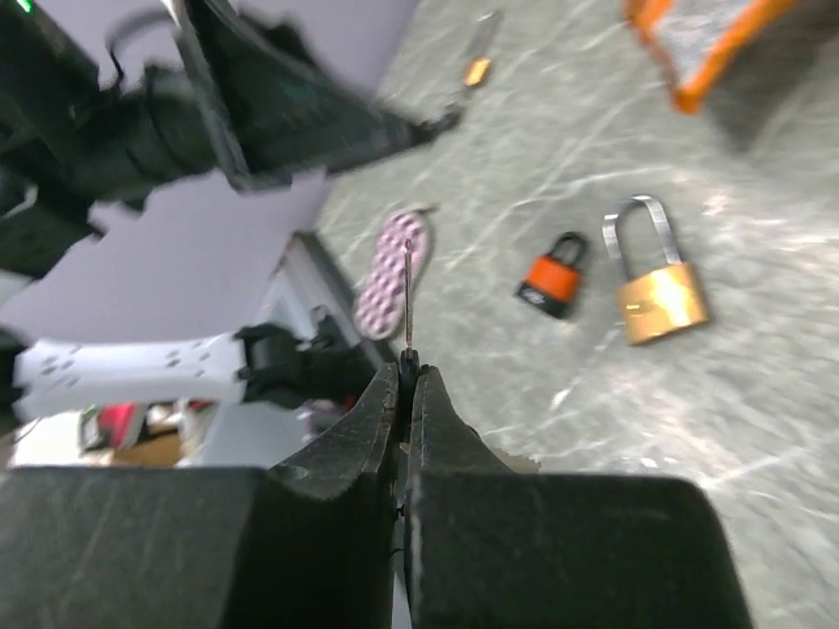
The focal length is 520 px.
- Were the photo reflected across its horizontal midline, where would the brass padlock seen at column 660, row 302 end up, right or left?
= right
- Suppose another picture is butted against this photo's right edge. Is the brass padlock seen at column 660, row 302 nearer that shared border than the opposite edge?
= yes
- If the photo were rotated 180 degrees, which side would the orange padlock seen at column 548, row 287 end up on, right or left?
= left
